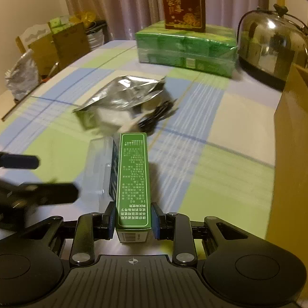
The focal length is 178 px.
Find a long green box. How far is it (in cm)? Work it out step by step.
Location: (133, 180)
Endpoints: (117, 181), (149, 180)
Size in pixels = sqrt((149 - 117)^2 + (181 - 180)^2) = 32 px
Actual size ≈ 2.4 cm
Depth = focal length * actual size / size in pixels = 178 * 2.4 / 32 = 13.3 cm
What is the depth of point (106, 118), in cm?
24.1
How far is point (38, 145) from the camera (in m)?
0.30
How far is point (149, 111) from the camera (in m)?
0.30
